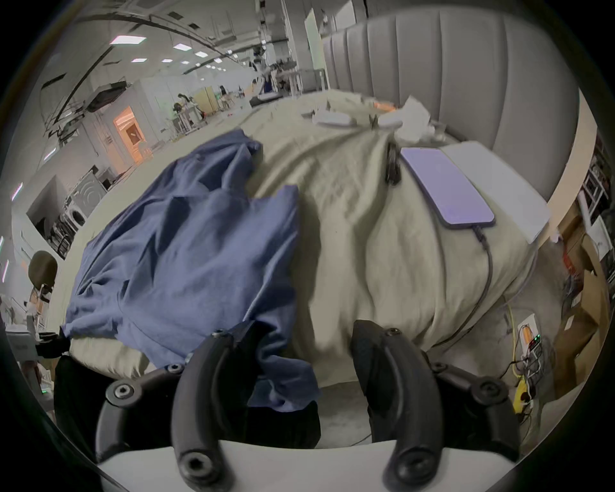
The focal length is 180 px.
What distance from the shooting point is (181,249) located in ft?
0.482

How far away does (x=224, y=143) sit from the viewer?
0.318 metres

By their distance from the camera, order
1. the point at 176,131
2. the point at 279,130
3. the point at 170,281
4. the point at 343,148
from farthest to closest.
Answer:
the point at 176,131, the point at 279,130, the point at 343,148, the point at 170,281

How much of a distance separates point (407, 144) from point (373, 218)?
192 millimetres

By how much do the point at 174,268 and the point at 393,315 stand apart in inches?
7.36

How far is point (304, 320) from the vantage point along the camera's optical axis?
0.384 feet

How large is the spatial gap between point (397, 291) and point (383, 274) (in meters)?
0.017

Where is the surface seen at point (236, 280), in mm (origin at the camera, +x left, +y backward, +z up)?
(50, -120, -24)

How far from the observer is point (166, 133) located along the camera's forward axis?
13.668ft

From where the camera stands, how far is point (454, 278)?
112mm

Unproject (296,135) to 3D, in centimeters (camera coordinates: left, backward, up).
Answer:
(2.4, -32.6, 22.6)

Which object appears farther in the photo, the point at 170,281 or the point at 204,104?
the point at 204,104

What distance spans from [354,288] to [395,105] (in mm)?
574

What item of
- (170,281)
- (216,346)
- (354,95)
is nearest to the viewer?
(216,346)

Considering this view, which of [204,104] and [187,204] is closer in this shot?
[187,204]

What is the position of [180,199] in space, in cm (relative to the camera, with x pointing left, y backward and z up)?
(15.2, -17.9, 5.6)

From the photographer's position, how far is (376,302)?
115 mm

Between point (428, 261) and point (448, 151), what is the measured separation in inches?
9.16

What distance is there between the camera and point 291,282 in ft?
0.431

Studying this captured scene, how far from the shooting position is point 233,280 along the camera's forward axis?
0.396 feet

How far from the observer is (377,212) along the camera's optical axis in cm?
16.4

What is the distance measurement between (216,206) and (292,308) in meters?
0.127

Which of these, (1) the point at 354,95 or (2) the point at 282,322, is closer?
(2) the point at 282,322
